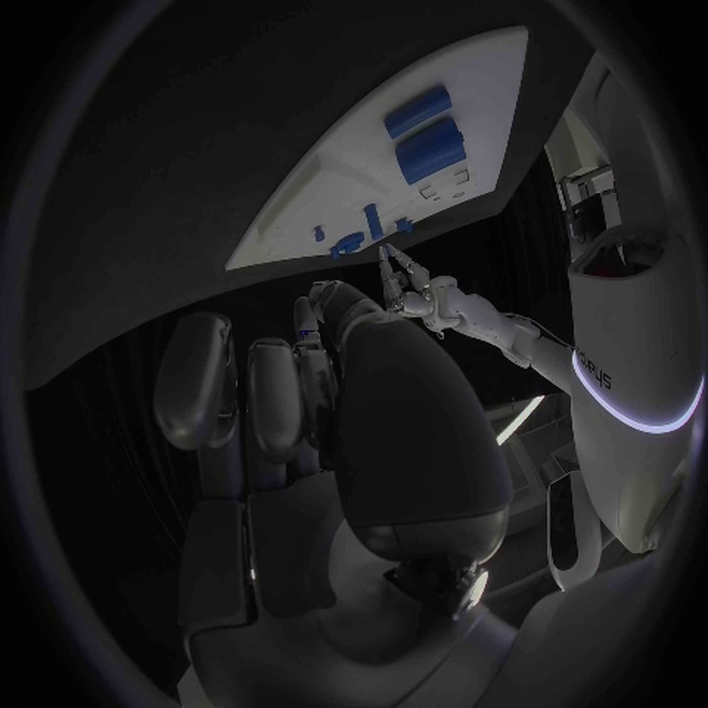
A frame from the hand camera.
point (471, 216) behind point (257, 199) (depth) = 353 millimeters
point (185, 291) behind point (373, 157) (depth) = 99 millimeters
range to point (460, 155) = 114 millimeters
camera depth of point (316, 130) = 100 millimeters
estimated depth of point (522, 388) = 1260 millimeters
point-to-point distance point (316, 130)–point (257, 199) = 81 millimeters
